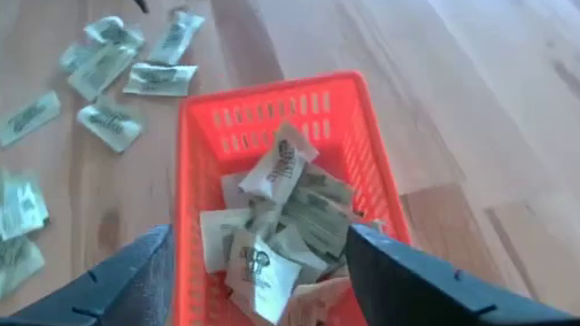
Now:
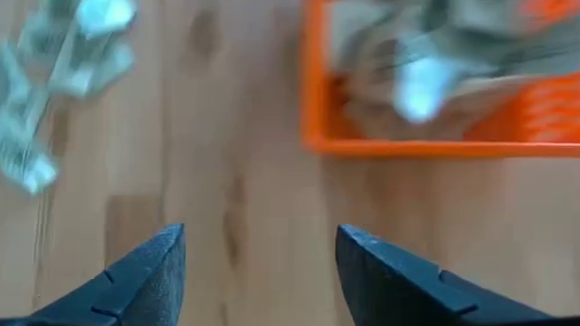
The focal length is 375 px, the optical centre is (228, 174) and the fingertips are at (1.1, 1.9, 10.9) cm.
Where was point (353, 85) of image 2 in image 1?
[230, 278]
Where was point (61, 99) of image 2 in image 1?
out of view
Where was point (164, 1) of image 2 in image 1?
[77, 204]
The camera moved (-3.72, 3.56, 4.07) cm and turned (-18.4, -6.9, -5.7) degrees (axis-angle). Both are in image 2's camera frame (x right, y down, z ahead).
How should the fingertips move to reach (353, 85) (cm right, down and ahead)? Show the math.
In image 1: (230, 278)
Lens distortion: small
With the camera's turn undone = (230, 278) rotated by (18.4, 6.9, 5.7) degrees = (271, 157)
Parallax in x = 271 - 353 = -82 px
Pixels from centre = 271 - 228 = 43 px
Depth = (focal length * move right - pixels from centre * move ahead) / parallax = (375 * (-3.72) - 43 * 4.07) / (-82) = (-1395 - 175.01) / (-82) = -1570.01 / (-82) = 19.1 cm
Right of the camera = (x - centre x) * depth / focal length = (353 - 228) * 19.1 / 375 = 6.4 cm
Down from the camera = (y - centre y) * depth / focal length = (85 - 174) * 19.1 / 375 = -4.5 cm
From the fingertips = (right, down, depth) - fingertips = (6.4, -4.5, 19.1) - (1.1, 1.9, 10.9) = (5.3, -6.4, 8.2) cm
Between the fingers? no
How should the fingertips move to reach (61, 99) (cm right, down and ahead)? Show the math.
In image 1: out of view, so can't triangulate
Depth by eye ~ 25.9 cm
Right of the camera = (x - centre x) * depth / focal length = (61 - 228) * 25.9 / 375 = -11.5 cm
Down from the camera = (y - centre y) * depth / focal length = (99 - 174) * 25.9 / 375 = -5.2 cm
From the fingertips = (right, down, depth) - fingertips = (-11.5, -5.2, 25.9) - (1.1, 1.9, 10.9) = (-12.6, -7.1, 15.0) cm
Between the fingers? no
